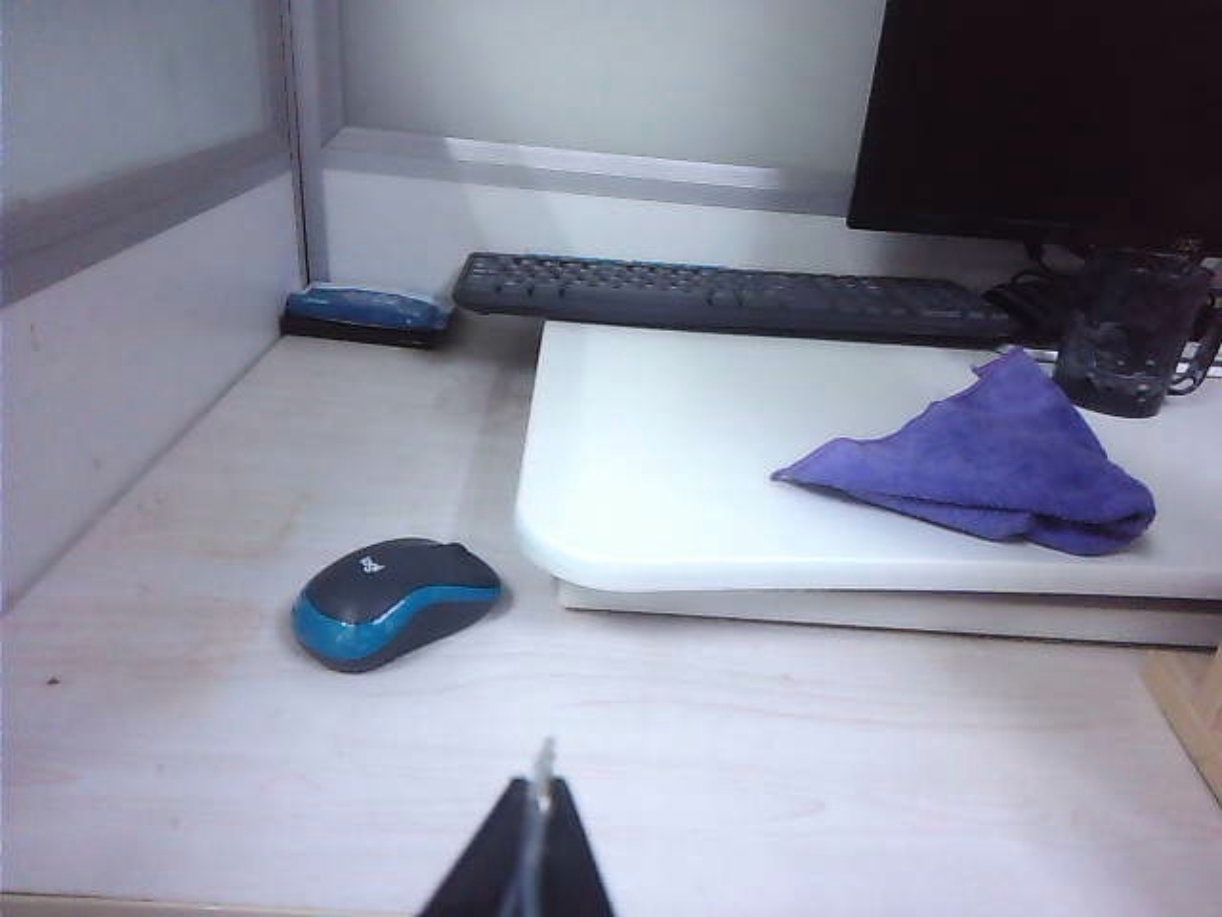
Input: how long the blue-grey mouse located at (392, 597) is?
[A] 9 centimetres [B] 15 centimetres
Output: A
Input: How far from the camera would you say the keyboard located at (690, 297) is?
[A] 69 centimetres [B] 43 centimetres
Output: A
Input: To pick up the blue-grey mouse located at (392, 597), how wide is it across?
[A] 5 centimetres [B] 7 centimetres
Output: A
